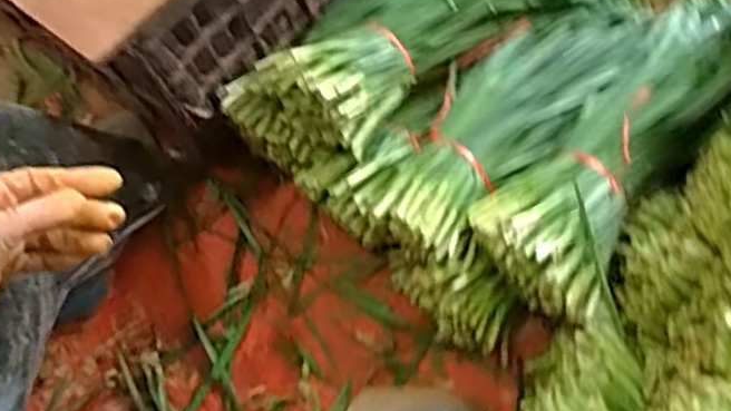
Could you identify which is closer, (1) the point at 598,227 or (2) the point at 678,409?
(2) the point at 678,409

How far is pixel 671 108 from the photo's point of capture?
70.0 centimetres

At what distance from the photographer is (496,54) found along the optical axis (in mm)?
801

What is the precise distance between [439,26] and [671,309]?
373 millimetres

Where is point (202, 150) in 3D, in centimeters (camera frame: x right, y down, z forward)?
(-18.7, -6.8, 91.6)

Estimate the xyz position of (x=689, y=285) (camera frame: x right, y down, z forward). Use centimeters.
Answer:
(28.5, 7.1, 62.5)

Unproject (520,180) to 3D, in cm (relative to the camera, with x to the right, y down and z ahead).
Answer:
(15.9, -2.5, 73.6)

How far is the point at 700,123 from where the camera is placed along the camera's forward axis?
0.724 meters

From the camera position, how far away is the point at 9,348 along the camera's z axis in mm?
590

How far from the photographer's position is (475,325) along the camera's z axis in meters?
0.736

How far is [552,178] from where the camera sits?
70.2cm

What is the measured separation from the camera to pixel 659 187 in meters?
0.737

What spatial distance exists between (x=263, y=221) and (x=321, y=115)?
0.182m

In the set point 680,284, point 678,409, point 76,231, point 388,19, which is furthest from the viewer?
point 388,19

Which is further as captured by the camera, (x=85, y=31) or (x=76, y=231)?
(x=85, y=31)

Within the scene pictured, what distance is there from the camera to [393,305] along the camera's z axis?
0.824m

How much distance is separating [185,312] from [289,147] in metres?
0.213

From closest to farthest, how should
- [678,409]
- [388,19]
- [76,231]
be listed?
[678,409] → [76,231] → [388,19]

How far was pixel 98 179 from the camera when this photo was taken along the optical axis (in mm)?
555

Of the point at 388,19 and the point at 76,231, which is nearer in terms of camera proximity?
the point at 76,231

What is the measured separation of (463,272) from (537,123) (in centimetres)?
18.3

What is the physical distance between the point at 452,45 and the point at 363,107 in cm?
14.2

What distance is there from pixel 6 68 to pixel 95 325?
371 mm
